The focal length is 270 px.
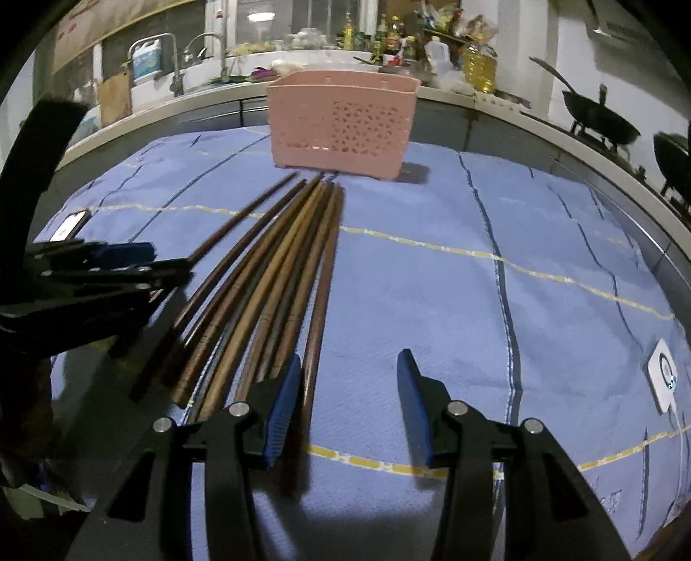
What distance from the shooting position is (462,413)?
0.071 m

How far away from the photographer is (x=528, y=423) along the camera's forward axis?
6.1 cm

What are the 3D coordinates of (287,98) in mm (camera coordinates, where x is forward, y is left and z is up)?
(221, 64, 209)

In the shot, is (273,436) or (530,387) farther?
(530,387)

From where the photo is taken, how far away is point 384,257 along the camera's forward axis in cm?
18.7

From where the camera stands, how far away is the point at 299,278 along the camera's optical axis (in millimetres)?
169

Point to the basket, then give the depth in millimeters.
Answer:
(340, 125), 235 millimeters

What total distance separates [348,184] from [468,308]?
0.176m

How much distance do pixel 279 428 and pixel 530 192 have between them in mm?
420

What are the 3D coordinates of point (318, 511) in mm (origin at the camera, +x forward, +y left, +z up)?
(86, 12, -93)

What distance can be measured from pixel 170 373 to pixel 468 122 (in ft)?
3.353

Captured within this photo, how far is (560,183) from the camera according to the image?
363 millimetres

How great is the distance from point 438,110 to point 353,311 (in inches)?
33.36

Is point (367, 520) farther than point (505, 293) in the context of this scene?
No

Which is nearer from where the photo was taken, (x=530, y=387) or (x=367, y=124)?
(x=530, y=387)

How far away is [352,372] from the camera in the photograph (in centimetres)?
13.1

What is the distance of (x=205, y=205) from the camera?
0.226 meters

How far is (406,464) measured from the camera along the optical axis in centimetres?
10.2
